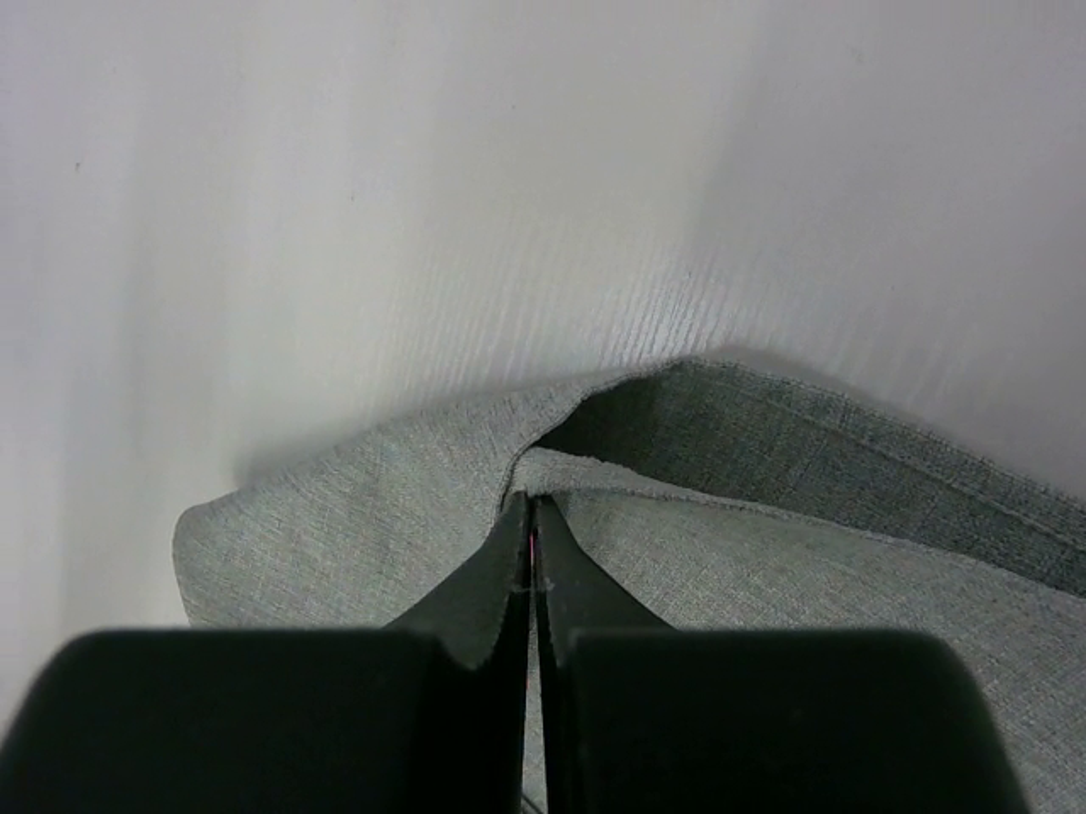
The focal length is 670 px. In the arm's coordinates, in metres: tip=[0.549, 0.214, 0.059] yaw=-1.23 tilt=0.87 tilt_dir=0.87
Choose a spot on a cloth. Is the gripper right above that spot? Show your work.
Cloth: pixel (620, 551)
Spot straight below the gripper: (591, 472)
Gap right in the picture ≈ 0.007 m
Gap up in the picture ≈ -0.022 m
Picture right, in the arm's axes = (cos(yaw), sin(yaw)) = (cos(-1.23), sin(-1.23)) = (0.334, -0.942)
Picture up, in the arm's axes = (-sin(yaw), cos(yaw)) = (0.942, 0.334)
Move = gap right × picture right + gap up × picture up = 0.007 × (0.334, -0.942) + (-0.022) × (0.942, 0.334) = (-0.018, -0.014) m
Target = tip + move = (0.549, 0.214) + (-0.018, -0.014) = (0.531, 0.200) m
Length of the move = √((-0.018)² + (-0.014)²) = 0.023 m
Lined up (within 0.02 m)? 0.023 ≥ 0.02, so no
